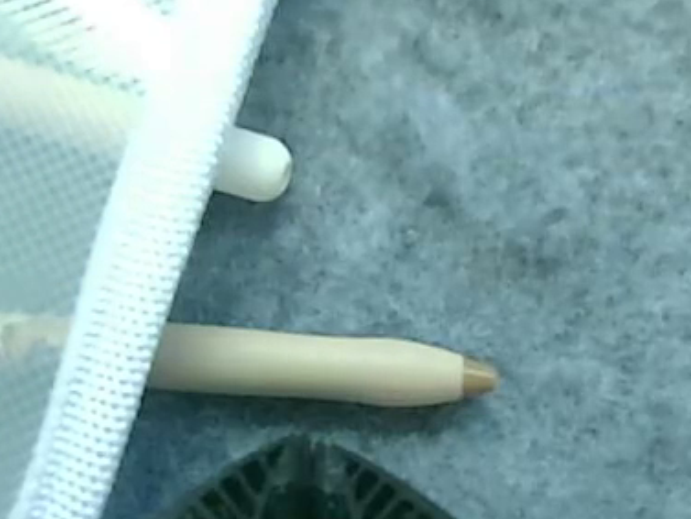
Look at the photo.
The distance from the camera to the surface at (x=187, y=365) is 0.134 m.
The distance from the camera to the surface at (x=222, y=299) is 0.142 m.
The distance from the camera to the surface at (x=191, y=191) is 0.119 m.
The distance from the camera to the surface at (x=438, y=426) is 0.136 m.
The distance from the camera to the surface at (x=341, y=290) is 0.142 m.
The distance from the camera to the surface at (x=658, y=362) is 0.137 m.
